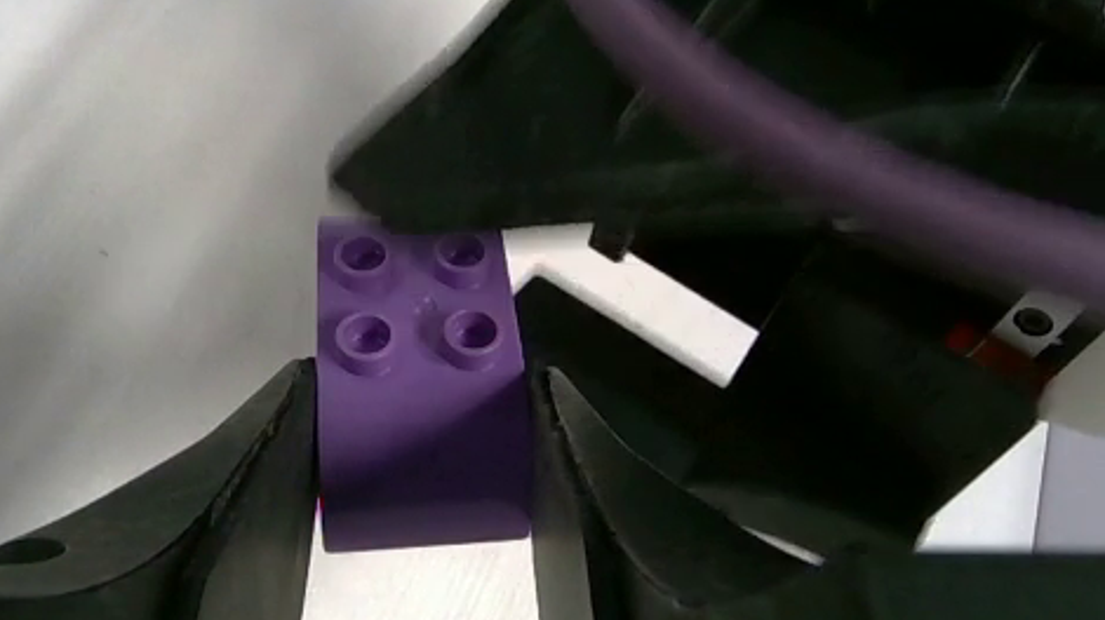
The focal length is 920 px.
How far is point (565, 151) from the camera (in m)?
0.11
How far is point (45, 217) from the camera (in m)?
0.34
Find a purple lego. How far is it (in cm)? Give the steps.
Position in the image: (426, 437)
Edges: (318, 385), (525, 385)
Span in pixels = 525 - 318 = 207 px
Physical span ≈ 3.0 cm
Distance = focal length × physical span / span in pixels = 920 × 3.0 / 207 = 13.3 cm
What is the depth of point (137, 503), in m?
0.09
